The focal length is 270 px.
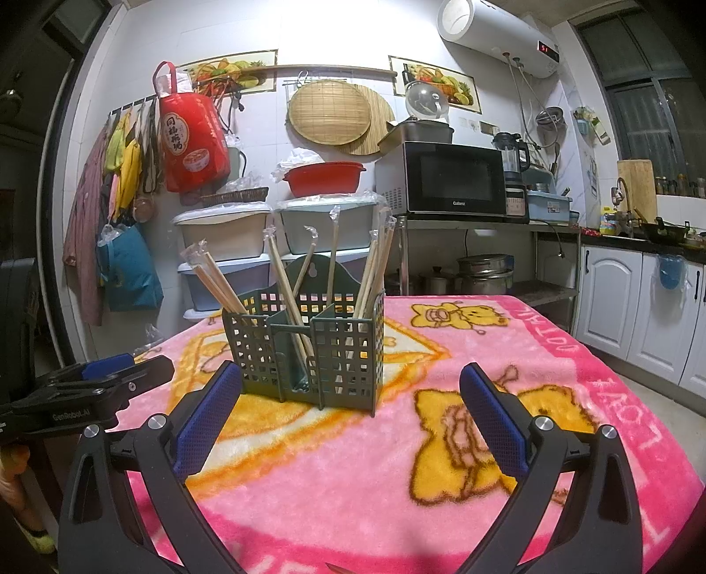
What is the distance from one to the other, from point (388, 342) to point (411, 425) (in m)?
0.212

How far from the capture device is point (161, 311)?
3.470 feet

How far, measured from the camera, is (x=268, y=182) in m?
0.919

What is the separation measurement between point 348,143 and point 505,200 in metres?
0.725

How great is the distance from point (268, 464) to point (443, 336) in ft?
1.173

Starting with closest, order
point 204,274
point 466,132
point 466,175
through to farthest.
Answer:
point 204,274, point 466,175, point 466,132

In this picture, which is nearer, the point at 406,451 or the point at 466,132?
the point at 406,451

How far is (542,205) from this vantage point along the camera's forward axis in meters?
1.074

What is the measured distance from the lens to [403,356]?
392mm

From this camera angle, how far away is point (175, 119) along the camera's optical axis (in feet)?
2.227

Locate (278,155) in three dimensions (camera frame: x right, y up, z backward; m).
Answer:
(-0.320, 0.604, -1.077)

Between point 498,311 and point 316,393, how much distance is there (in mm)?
468

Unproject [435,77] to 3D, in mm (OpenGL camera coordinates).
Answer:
(496, 1239, -1151)

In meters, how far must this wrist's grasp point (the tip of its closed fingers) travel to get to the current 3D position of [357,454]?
0.136

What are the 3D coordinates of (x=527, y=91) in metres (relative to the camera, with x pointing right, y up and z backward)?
(1.308, 1.471, -1.253)

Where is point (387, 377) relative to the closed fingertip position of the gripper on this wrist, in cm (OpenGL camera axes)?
(4.6, -7.5, -20.5)

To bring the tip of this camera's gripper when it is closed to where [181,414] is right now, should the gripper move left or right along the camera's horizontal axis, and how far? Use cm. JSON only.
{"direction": "left", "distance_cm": 5.6}

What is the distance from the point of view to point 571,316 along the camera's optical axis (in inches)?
47.72

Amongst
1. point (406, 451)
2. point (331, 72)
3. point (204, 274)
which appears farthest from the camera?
point (331, 72)

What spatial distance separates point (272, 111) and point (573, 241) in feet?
5.722

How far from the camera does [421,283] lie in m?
1.220

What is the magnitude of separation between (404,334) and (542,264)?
1.549 meters

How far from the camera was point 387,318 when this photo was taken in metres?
0.569

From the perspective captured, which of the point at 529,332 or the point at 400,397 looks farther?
the point at 529,332

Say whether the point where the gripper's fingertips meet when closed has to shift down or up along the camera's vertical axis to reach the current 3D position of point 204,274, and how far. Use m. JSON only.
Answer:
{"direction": "up", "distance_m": 0.054}

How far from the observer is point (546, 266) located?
142.1 cm

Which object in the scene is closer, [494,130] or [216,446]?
[216,446]
